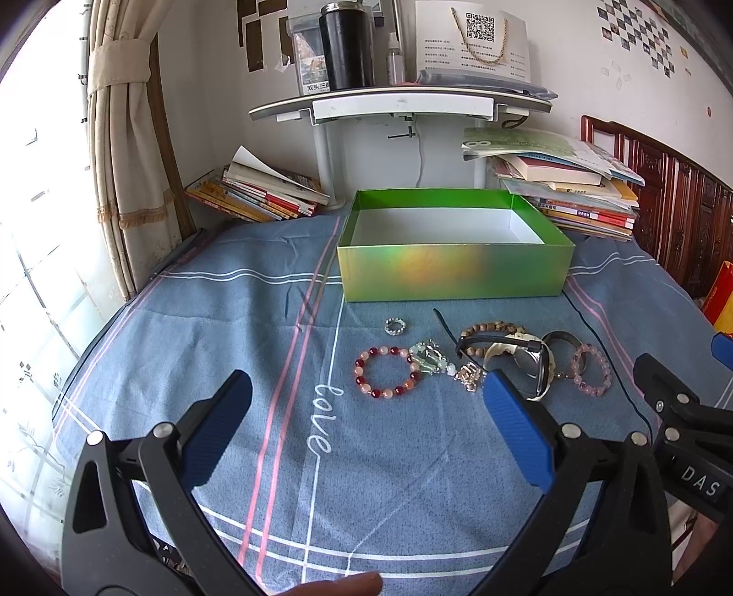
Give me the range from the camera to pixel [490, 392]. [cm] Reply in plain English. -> Around 10.0 centimeters.
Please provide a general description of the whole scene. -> A table covered with a blue striped cloth holds an open green box, with several bracelets and other accessories laid out in front of it. Stacks of books and papers stand on both sides towards the back, and a raised shelf carries a dark tumbler and other items. Black gripper jaws with blue pads extend into view from the lower part of the photo.
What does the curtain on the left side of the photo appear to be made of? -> Woven fabric
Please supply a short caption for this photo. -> Bracelets and an open box on a cloth-covered table
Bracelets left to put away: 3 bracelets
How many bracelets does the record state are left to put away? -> There are 3 bracelets left to put away.
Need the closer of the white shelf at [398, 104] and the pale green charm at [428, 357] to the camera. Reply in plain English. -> The pale green charm is closest.
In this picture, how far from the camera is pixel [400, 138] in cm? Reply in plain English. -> It's about 58.3 centimeters away.
